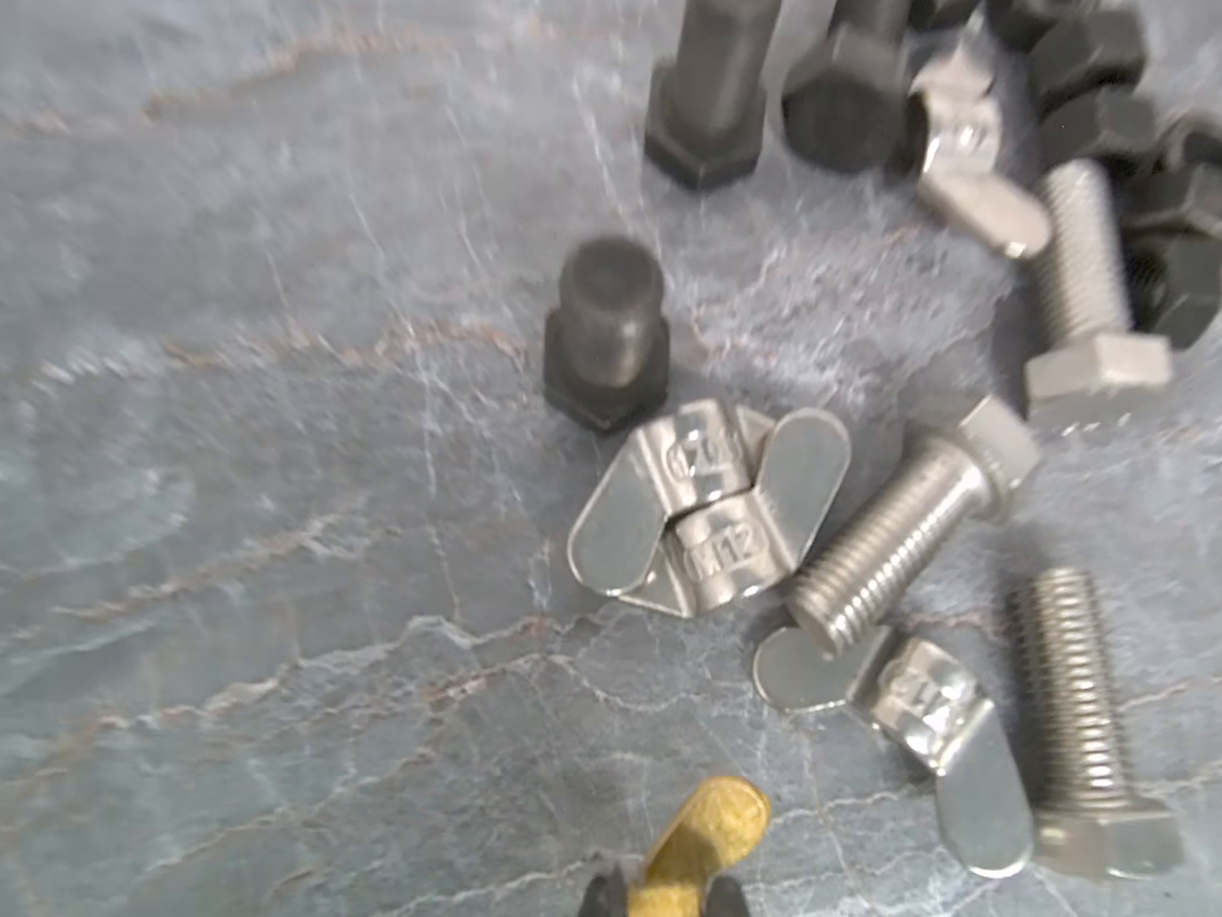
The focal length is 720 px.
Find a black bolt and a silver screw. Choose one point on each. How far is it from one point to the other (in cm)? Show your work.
Black bolt: at (848, 85), depth ≈ 13.7 cm
Silver screw: at (1106, 367), depth ≈ 13.3 cm
Offset in the image plane ≈ 6.9 cm
Depth offset = 13.7 − 13.3 = 0.4 cm
Distance = √(offset in the image plane² + depth offset²) = √(6.9² + 0.4²) = 6.9 cm
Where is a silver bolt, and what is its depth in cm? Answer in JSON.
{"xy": [1106, 829], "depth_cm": 12.1}
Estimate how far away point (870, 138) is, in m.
0.15
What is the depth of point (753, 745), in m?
0.14
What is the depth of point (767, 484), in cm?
13.2
